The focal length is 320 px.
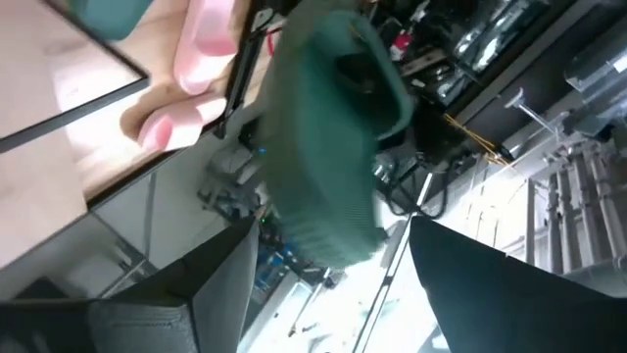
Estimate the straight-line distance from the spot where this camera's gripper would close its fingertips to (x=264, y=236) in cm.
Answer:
410.5

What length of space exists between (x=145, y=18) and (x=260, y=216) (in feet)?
10.96

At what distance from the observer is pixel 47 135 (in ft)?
1.23

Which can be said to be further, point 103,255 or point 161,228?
point 161,228

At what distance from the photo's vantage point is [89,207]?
2.036ft

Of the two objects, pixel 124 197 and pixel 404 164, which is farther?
pixel 124 197

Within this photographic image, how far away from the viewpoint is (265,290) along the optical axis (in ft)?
18.69

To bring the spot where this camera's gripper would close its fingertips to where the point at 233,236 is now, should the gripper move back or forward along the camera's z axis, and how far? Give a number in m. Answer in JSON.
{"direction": "back", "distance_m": 0.019}

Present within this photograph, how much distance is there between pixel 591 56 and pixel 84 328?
490.4 cm

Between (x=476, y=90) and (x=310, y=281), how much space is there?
4.03 m

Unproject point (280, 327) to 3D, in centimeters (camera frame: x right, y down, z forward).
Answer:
(-52.9, 262.1, 547.8)

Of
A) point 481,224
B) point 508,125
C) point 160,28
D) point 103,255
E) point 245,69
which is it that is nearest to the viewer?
point 160,28

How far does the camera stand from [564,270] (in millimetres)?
2419

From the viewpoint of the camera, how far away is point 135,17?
1.295 feet

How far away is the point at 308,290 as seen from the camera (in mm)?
5596

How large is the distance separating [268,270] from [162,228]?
98.06 inches

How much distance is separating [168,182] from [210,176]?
0.86 meters

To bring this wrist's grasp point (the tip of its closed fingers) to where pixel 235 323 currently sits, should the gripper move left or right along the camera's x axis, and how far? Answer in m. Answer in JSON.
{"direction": "left", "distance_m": 0.031}

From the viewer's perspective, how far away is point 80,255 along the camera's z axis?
8.580ft

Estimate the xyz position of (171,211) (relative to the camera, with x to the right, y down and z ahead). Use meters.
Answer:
(-1.591, 0.423, 3.642)

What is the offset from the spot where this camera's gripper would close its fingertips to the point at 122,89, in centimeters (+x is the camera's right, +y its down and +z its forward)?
(-15.3, -8.2, 13.1)

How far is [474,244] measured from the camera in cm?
8.1

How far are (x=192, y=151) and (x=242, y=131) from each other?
890 millimetres

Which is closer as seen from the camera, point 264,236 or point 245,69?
point 245,69

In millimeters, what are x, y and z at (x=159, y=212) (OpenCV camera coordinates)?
(-1599, 400, 3352)

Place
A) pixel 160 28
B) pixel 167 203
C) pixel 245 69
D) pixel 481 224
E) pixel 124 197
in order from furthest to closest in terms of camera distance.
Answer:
pixel 481 224
pixel 167 203
pixel 124 197
pixel 245 69
pixel 160 28

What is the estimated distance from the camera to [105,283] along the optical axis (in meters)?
3.33
